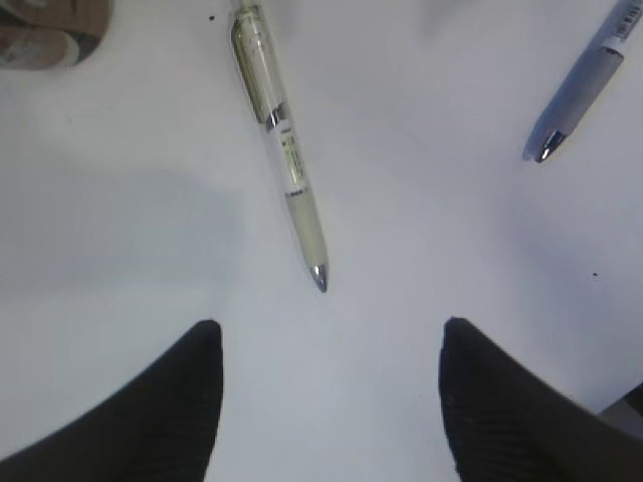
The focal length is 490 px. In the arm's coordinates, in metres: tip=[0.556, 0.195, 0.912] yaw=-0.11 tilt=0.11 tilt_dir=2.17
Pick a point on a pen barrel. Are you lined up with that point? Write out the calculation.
Pen barrel: at (597, 70)
Spot straight below the gripper: (347, 214)
Offset right in the picture: about 0.108 m
Offset up in the picture: about 0.069 m
Picture right, in the arm's axes = (cos(yaw), sin(yaw)) = (cos(-0.11), sin(-0.11)) = (0.994, -0.110)
Picture up, in the arm's axes = (-sin(yaw), cos(yaw)) = (0.110, 0.994)
Move = offset right * picture right + offset up * picture up = 0.108 * (0.994, -0.110) + 0.069 * (0.110, 0.994) = (0.115, 0.057) m
Goal = tip + move = (0.556, 0.195) + (0.115, 0.057) = (0.671, 0.252) m
Length of the move = sqrt(0.115^2 + 0.057^2) = 0.128 m
Lined up (within 0.02 m)? 0.128 >= 0.02, so no
